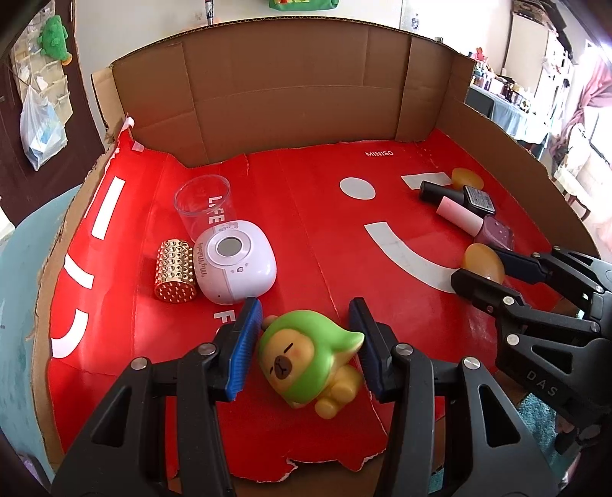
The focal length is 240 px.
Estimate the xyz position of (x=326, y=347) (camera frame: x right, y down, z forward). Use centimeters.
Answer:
(0.9, 4.0, 8.4)

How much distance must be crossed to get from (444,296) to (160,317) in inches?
6.91

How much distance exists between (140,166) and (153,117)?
4.8 cm

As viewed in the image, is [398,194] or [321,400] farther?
[398,194]

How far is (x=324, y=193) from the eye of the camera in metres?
0.19

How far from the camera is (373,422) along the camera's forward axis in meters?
0.09

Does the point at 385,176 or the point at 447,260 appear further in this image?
the point at 385,176

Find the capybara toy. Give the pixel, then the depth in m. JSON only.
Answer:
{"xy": [310, 357], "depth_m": 0.083}

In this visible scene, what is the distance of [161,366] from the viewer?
6.8 cm

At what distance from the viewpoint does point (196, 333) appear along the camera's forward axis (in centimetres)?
11.5

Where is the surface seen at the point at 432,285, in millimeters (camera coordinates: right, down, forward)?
(85, 27, 138)

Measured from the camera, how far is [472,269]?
127mm

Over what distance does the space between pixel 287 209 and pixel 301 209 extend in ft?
0.04

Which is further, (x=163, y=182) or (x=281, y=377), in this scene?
(x=163, y=182)

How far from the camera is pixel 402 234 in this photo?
16.4cm

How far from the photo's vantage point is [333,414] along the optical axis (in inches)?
3.05

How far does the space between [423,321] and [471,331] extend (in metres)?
0.04

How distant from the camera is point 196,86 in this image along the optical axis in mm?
155
